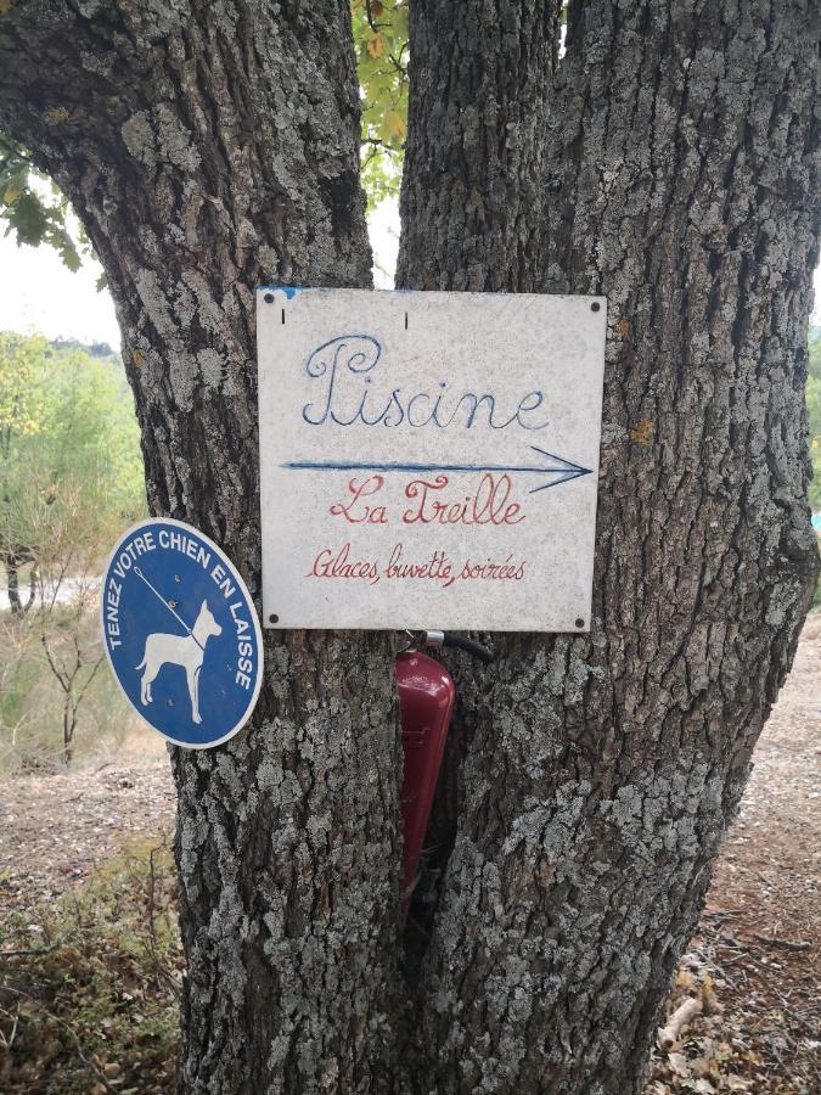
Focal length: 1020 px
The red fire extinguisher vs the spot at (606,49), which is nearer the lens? The spot at (606,49).
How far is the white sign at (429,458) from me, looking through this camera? 119.0 centimeters.
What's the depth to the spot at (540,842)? 124.5 centimeters.
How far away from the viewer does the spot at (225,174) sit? 111.4 centimeters.
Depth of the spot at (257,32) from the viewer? 110.5 centimeters.
